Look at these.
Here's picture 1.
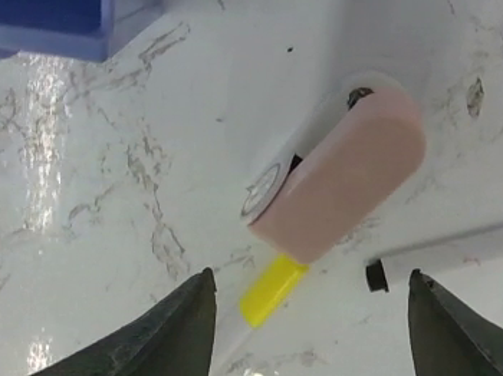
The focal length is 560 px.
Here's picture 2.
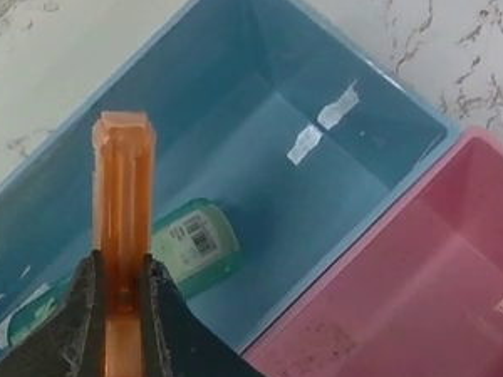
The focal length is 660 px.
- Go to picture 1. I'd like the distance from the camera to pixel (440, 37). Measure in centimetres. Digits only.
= 17.5
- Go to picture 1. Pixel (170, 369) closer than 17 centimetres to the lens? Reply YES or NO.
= YES
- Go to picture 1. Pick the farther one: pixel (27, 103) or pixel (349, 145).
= pixel (27, 103)
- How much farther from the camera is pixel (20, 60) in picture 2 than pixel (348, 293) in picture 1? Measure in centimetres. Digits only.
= 3.4
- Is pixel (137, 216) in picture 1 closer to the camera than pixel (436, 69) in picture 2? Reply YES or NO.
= YES
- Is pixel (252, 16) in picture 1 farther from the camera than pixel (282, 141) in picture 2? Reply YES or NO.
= NO
